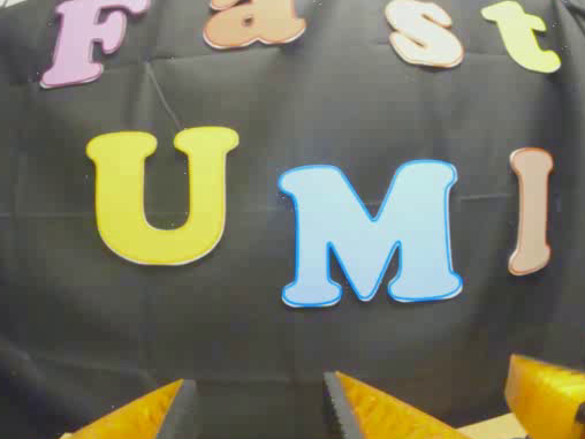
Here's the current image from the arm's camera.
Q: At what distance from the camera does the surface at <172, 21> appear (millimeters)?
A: 794 millimeters
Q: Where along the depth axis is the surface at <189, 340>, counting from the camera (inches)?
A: 28.7 inches
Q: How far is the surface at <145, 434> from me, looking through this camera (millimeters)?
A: 94 millimeters
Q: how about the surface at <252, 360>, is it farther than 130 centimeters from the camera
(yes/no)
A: no
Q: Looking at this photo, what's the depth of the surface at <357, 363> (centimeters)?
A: 73.5 centimeters
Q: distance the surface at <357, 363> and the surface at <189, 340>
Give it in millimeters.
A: 369 millimeters
